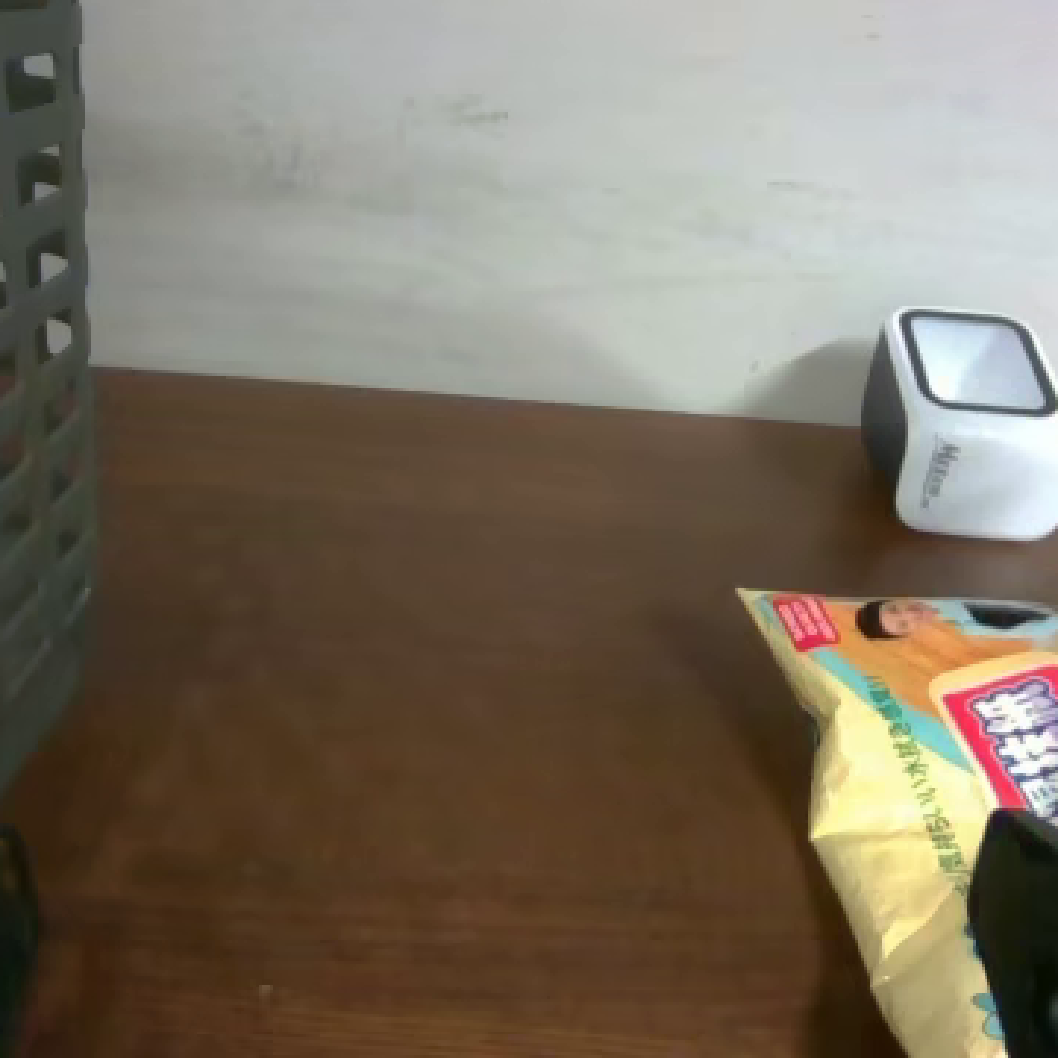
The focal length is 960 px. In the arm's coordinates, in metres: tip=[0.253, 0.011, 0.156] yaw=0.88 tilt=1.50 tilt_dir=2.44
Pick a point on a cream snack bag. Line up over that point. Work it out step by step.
Cream snack bag: at (983, 706)
Where the gripper would land: below the image
Gap right in the image ~ 0.165 m
Gap up in the image ~ 0.175 m
Image right, in the arm's axes = (cos(yaw), sin(yaw)) = (cos(0.88), sin(0.88)) = (0.637, 0.771)
Image up, in the arm's axes = (-sin(yaw), cos(yaw)) = (-0.771, 0.637)
Move = gap right * image right + gap up * image up = 0.165 * (0.637, 0.771) + 0.175 * (-0.771, 0.637) = (-0.030, 0.239) m
New position = tip + move = (0.253, 0.011) + (-0.030, 0.239) = (0.223, 0.250) m
Length of the move = sqrt((-0.030)**2 + 0.239**2) = 0.241 m
Lined up before the move (within 0.02 m)? 0.241 >= 0.02, so no
